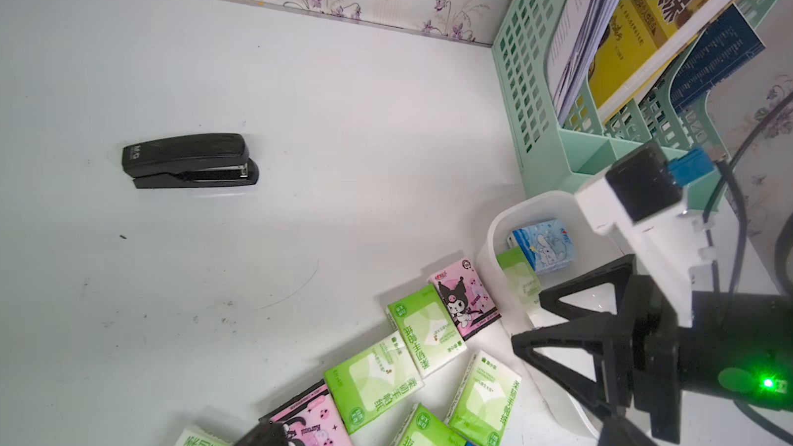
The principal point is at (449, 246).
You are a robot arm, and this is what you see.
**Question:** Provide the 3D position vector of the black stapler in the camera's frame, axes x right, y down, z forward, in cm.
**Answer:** -23.7, -7.5, 31.2

